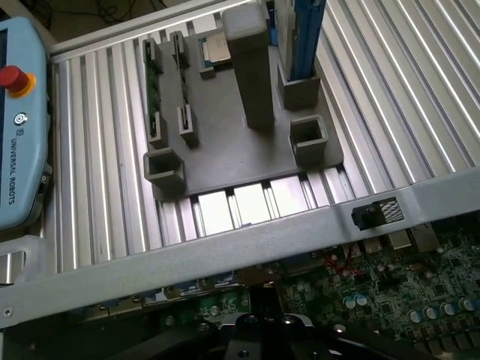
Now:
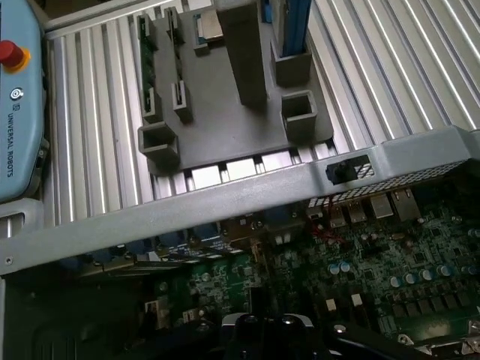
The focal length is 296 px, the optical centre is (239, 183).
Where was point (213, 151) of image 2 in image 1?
[220, 176]
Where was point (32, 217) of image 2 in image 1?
[34, 256]
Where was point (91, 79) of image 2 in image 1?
[95, 102]
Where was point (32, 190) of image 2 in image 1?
[34, 217]
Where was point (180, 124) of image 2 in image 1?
[186, 148]
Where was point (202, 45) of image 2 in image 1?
[208, 68]
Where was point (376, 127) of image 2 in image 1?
[387, 150]
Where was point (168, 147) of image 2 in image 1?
[174, 173]
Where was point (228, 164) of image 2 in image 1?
[235, 189]
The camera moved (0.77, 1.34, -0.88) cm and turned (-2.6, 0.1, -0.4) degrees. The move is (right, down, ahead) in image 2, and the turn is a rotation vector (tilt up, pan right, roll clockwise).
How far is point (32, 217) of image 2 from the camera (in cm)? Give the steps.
Match in image 1: (34, 256)
Lens distortion: small
Without the rotation = (34, 256) rotated by (2.6, -0.1, 0.4) degrees = (35, 241)
Shift in y = 241 - 217 = 24 px
Pixels from centre = 241 - 183 = 58 px
Depth = (focal length * move down - pixels from centre * move ahead) / shift = (296 * 1.34 - 58 * (-0.88)) / 24 = (396.64 - (-51.04)) / 24 = 447.68 / 24 = 18.7 cm
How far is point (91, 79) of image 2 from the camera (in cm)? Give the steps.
Match in image 1: (95, 102)
Lens distortion: small
Without the rotation = (95, 102) rotated by (2.6, -0.1, 0.4) degrees = (93, 86)
Shift in y = 86 - 79 = 7 px, too small to triangulate
Estimated depth ~ 39.0 cm
